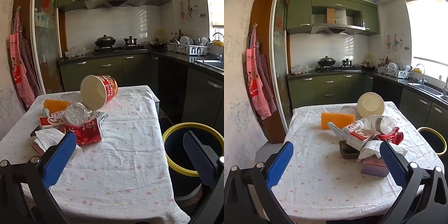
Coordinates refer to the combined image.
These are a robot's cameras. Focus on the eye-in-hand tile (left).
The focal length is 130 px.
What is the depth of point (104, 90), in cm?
45.7
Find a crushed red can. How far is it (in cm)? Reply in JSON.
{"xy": [87, 132], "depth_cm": 30.5}
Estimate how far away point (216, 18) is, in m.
1.03
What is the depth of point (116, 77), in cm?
176.0
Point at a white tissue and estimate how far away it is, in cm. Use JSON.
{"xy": [47, 137], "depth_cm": 24.6}
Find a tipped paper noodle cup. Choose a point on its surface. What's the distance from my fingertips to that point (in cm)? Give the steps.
Where the fingertips would meet: at (130, 132), depth: about 12.9 cm
Tipped paper noodle cup: at (98, 92), depth: about 46.8 cm
Forward = object depth - fingertip depth = 46.8 - 12.9 = 33.9 cm
Right of the fingertips: about -11.5 cm
Down from the fingertips: about -5.1 cm
Distance = sqrt(forward^2 + right^2 + down^2) = sqrt(33.9^2 + (-11.5)^2 + (-5.1)^2) = 36.2 cm
